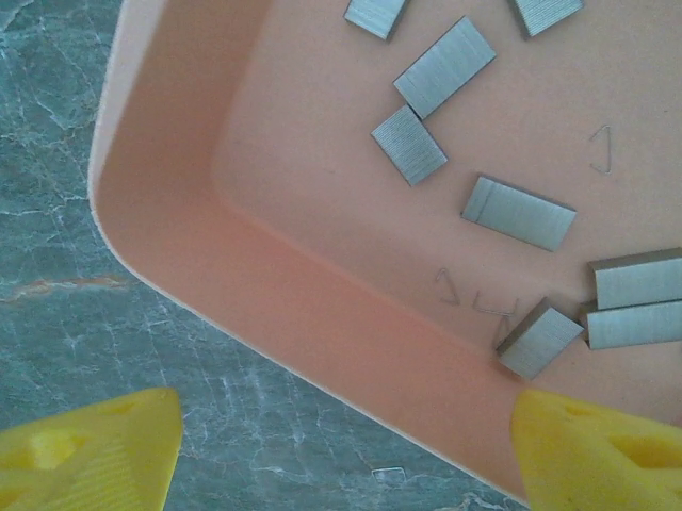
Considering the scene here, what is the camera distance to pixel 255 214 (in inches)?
5.19

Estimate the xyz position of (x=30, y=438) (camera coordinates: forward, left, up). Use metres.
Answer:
(0.070, 0.053, -0.031)

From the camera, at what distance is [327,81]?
0.115 m

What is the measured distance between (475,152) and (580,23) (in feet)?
0.123

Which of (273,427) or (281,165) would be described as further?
(273,427)

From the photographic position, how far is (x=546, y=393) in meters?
0.086

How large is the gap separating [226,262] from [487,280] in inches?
2.99

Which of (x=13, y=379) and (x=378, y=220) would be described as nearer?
(x=378, y=220)

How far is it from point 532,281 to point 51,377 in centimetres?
19.6

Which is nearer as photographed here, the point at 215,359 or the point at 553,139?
the point at 553,139

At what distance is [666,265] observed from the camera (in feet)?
0.356

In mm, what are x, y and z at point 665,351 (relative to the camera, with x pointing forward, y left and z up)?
(121, -94, -29)

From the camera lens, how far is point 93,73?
0.130 meters

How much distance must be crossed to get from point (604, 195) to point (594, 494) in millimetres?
76

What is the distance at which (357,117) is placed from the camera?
0.116 m

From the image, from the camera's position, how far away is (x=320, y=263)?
13.3 centimetres

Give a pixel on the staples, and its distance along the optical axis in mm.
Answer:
(444, 66), 103 mm

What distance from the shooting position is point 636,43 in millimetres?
98
